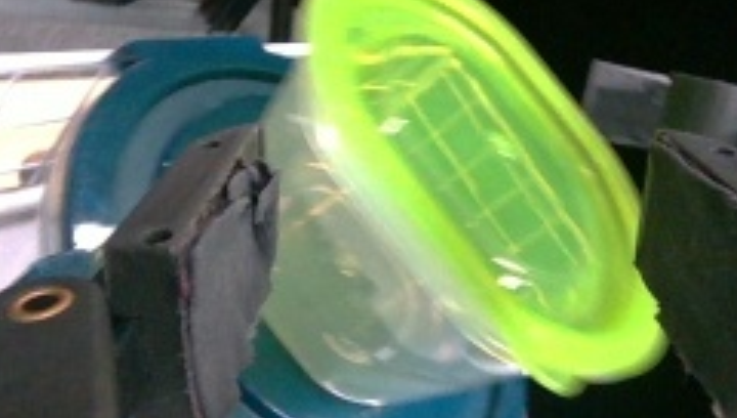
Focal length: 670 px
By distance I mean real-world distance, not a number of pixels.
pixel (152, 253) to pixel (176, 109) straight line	10.9 cm
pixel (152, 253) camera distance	7.1 cm
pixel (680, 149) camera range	9.1 cm
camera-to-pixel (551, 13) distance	123.0 cm
